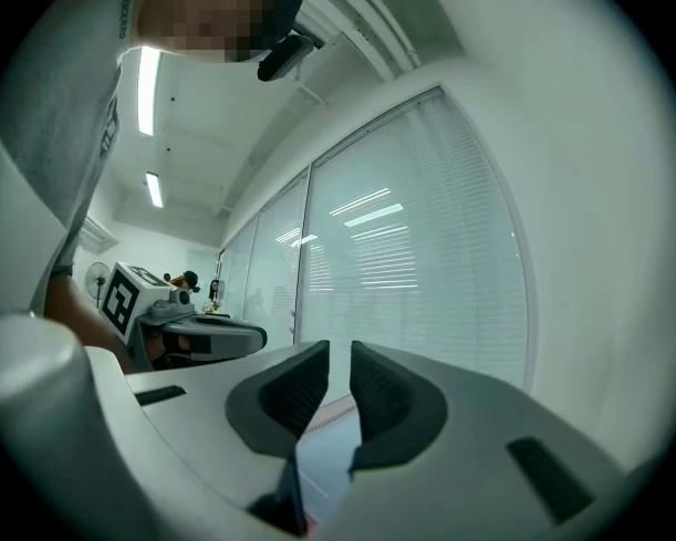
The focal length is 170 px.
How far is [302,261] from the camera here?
106.5cm

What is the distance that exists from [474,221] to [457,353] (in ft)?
1.46

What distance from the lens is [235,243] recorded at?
2664mm

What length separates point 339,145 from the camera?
104.5 centimetres

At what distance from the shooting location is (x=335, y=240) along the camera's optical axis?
91.9cm

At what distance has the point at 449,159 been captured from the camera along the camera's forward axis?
54.0 centimetres

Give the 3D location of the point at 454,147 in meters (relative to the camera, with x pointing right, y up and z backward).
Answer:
(0.498, 0.517, -0.526)

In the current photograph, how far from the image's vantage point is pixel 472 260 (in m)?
0.46

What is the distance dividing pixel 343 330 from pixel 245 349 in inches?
26.29

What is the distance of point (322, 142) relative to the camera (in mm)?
1193

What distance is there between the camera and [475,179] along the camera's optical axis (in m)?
0.47

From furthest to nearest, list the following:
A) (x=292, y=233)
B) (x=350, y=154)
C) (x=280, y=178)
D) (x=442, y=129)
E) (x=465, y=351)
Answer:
(x=280, y=178), (x=292, y=233), (x=350, y=154), (x=442, y=129), (x=465, y=351)

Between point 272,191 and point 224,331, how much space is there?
6.345 feet

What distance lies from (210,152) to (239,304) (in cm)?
247.2

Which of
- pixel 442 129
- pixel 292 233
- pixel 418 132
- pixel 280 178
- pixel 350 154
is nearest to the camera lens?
pixel 442 129

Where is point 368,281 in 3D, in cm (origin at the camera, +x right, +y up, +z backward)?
(13.7, -4.9, -73.3)

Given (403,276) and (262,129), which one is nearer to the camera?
(403,276)

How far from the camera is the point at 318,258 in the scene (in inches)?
38.94

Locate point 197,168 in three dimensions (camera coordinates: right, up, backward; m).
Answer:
(-2.591, 1.845, -2.216)

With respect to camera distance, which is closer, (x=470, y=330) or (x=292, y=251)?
(x=470, y=330)

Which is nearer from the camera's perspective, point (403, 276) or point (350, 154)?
point (403, 276)

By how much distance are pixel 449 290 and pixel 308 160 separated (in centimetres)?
144.0

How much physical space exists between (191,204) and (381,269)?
16.228ft
